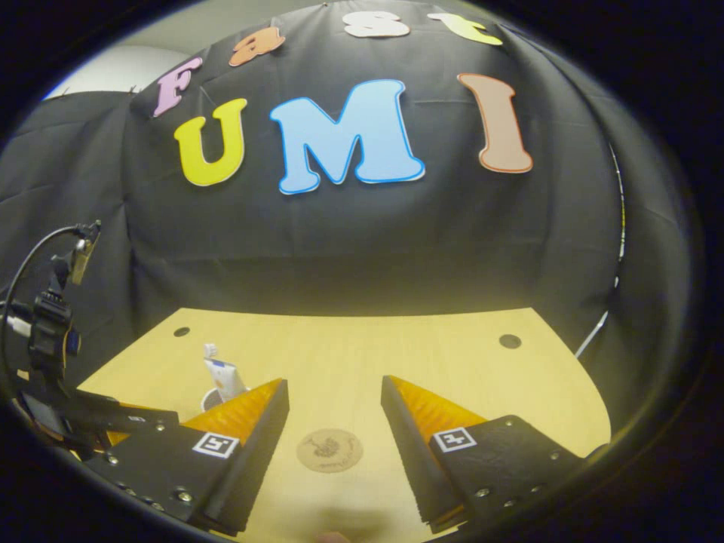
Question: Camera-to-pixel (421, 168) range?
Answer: 0.450 meters

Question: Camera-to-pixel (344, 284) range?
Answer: 0.596 meters

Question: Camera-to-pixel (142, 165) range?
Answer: 0.559 meters

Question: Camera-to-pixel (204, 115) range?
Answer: 0.491 meters

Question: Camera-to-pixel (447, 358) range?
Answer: 0.418 meters

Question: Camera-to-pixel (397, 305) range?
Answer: 0.585 meters

